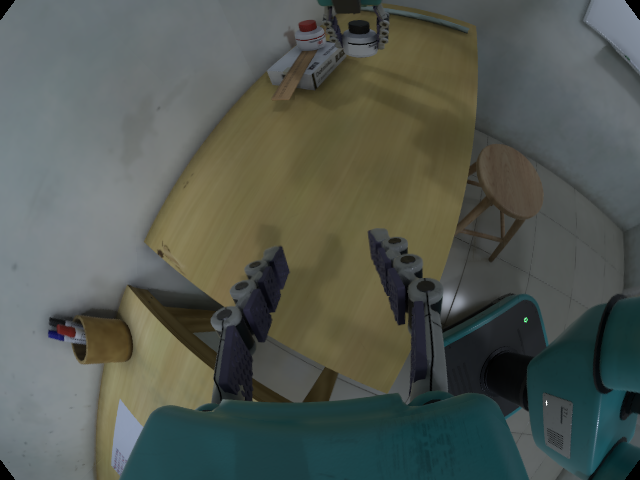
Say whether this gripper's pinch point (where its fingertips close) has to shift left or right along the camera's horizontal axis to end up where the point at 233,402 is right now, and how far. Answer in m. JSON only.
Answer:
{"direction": "left", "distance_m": 0.026}

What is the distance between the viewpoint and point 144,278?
0.373 metres

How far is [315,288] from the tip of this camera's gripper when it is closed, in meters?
0.135

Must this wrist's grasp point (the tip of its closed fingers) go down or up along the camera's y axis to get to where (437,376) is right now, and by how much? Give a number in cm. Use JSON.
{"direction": "down", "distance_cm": 2.5}

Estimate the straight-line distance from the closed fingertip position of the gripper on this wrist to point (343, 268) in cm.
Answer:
13.3

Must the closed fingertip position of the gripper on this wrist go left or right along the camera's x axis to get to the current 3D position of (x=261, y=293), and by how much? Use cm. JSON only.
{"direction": "left", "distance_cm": 3.4}

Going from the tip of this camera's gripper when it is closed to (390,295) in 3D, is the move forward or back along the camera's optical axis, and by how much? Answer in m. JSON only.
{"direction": "back", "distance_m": 0.043}

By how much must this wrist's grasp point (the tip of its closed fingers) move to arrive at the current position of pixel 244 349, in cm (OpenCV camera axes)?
(-3.7, 3.2, -5.9)

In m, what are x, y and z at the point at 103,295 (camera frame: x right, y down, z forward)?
(-0.389, 0.100, 0.284)

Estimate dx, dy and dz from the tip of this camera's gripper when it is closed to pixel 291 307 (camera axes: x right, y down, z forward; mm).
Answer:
(-39, 67, 125)

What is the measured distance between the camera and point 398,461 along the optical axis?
0.078 feet

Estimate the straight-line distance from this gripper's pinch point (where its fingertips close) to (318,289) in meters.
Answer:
0.134

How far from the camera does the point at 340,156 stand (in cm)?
32.7

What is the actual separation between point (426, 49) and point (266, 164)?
0.493 metres

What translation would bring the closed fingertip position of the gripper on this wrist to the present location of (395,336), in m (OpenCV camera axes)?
(0.083, 0.096, 0.096)

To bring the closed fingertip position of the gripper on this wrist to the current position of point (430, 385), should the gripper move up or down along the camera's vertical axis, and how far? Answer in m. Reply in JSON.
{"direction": "down", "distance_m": 0.027}

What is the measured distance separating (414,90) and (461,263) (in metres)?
0.860

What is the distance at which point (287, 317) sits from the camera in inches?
10.68

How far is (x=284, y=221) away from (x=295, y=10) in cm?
56.1

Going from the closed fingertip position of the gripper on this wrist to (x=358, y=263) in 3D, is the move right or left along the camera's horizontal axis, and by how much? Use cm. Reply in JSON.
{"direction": "right", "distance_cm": 4.2}
